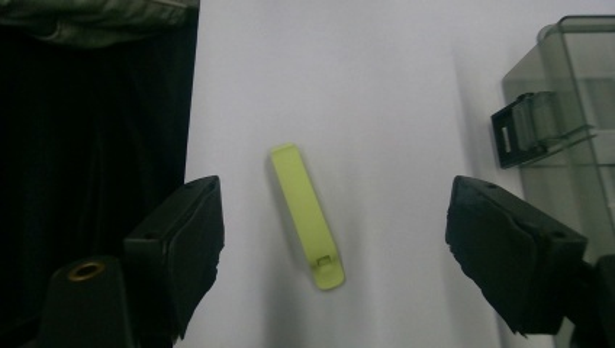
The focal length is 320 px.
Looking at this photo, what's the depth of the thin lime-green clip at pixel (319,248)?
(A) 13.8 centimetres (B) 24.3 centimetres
(A)
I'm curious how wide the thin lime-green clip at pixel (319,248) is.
1.4 centimetres
